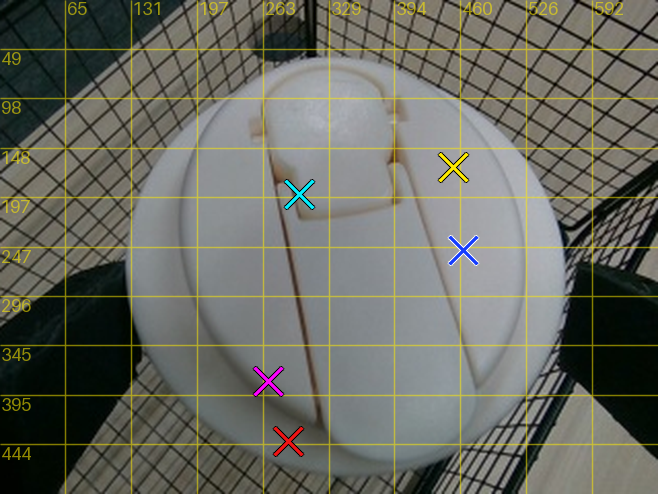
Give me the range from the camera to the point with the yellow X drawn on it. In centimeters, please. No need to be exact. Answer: 8
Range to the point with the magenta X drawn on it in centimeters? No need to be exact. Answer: 6
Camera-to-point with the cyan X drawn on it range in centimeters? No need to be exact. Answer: 7
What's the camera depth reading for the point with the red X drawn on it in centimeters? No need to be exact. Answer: 7
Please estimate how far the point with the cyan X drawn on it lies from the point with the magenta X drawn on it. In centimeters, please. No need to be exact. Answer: 3
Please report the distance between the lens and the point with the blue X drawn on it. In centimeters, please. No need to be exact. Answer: 7
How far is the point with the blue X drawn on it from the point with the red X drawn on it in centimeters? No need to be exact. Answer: 4
